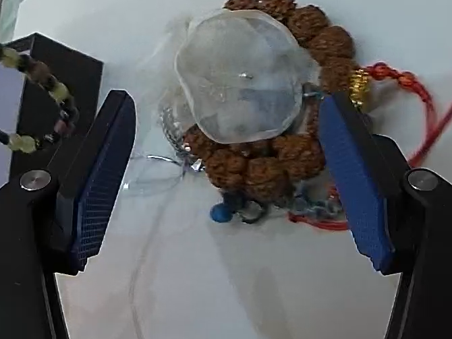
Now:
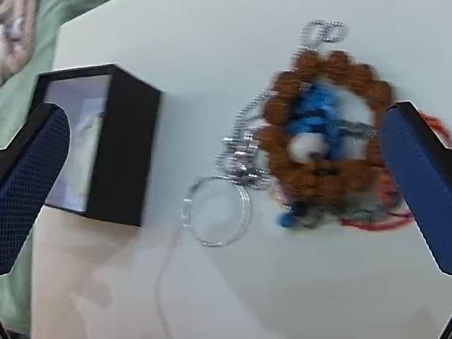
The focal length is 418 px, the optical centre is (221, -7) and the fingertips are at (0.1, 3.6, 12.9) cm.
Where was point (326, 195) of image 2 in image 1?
[257, 183]
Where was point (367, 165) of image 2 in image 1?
[310, 142]
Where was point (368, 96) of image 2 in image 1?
[317, 48]
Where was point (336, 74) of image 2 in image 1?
[276, 22]
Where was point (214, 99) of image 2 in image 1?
[151, 64]
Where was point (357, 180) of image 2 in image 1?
[299, 162]
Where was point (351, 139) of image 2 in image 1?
[293, 107]
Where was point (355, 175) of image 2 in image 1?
[297, 155]
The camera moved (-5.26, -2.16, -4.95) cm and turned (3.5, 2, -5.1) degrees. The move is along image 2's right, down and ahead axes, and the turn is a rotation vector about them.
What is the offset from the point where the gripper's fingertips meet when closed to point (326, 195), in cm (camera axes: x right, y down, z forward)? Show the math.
Same point in image 1: (257, 183)
Lens distortion: too large to triangulate
Depth ≈ 19.5 cm
Right of the camera ≈ 5.5 cm
Down from the camera ≈ 10.5 cm
From the fingertips = (right, down, depth) − fingertips = (5.5, 10.5, 19.5) − (0.1, 3.6, 12.9) = (5.4, 6.9, 6.6) cm
Between the fingers? no
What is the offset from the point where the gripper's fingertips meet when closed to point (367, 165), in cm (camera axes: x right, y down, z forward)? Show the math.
Same point in image 1: (310, 142)
Lens distortion: too large to triangulate
Depth ≈ 19.7 cm
Right of the camera ≈ 7.7 cm
Down from the camera ≈ 9.1 cm
From the fingertips = (right, down, depth) − fingertips = (7.7, 9.1, 19.7) − (0.1, 3.6, 12.9) = (7.6, 5.5, 6.8) cm
Between the fingers? no
